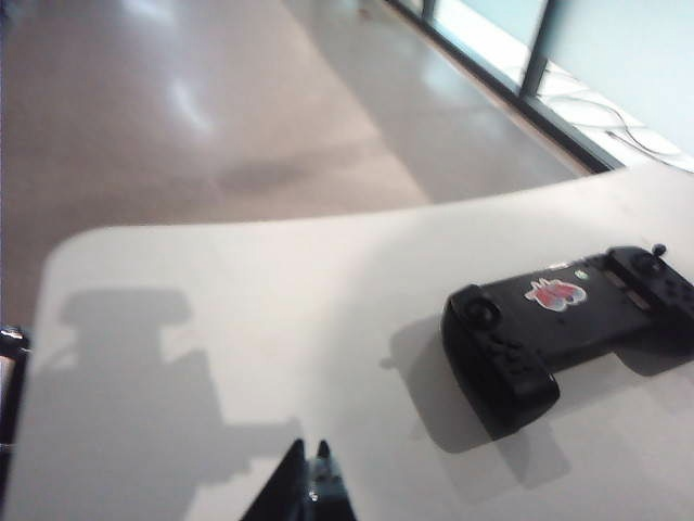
Prompt: Find a remote control and give the pixel. Answer in JSON.
Response: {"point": [564, 326]}

